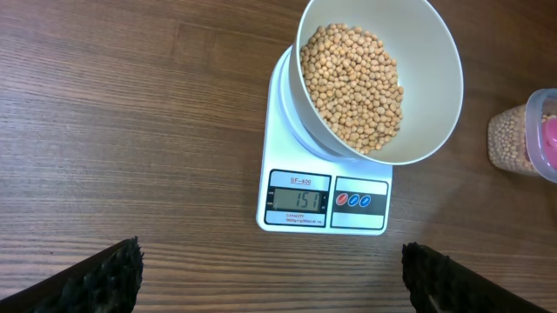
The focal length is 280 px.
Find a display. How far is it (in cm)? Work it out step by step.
Position in the image: (302, 200)
Edge pixels: (274, 198), (319, 201)
Size in the image = √((319 - 274)² + (201 - 198)²) = 45 px
Physical size ≈ 4.8 cm
Distance from the camera = focal length · physical size / size in the image = 280 · 4.8 / 45 = 29.9 cm
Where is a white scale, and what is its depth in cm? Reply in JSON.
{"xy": [324, 189], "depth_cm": 29.6}
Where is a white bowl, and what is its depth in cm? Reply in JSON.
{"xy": [405, 21], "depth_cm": 27.7}
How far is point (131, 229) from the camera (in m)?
0.26
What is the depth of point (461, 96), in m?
0.26
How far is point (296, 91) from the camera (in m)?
0.23
